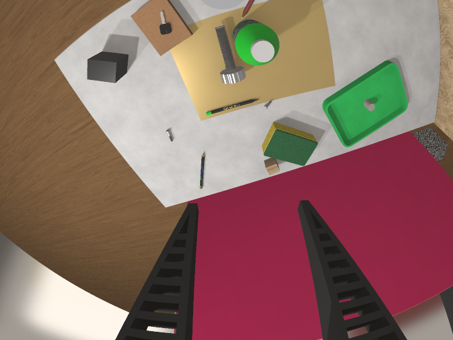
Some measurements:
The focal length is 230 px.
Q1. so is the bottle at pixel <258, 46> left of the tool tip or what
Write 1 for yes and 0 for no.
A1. 0

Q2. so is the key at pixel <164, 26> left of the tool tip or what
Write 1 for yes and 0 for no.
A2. 1

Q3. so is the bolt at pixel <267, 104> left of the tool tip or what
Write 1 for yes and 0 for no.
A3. 0

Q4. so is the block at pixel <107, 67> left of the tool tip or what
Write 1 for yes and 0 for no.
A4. 1

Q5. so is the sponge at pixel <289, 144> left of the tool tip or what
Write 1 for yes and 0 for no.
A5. 0

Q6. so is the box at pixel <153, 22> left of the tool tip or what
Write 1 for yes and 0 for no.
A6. 1

